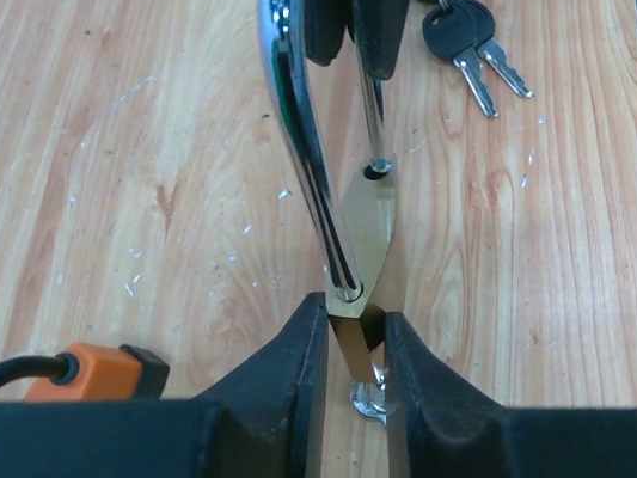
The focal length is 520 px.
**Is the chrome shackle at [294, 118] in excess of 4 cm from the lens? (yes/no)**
yes

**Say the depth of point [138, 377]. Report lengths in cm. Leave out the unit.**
19.9

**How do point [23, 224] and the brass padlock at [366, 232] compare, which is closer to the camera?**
brass padlock at [366, 232]

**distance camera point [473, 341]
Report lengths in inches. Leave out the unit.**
7.1

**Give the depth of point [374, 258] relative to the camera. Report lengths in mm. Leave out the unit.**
137

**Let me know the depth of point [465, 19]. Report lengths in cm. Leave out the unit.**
21.2

